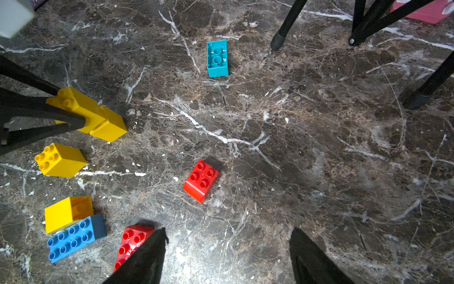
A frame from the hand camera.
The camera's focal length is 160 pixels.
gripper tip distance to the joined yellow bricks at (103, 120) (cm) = 22.2
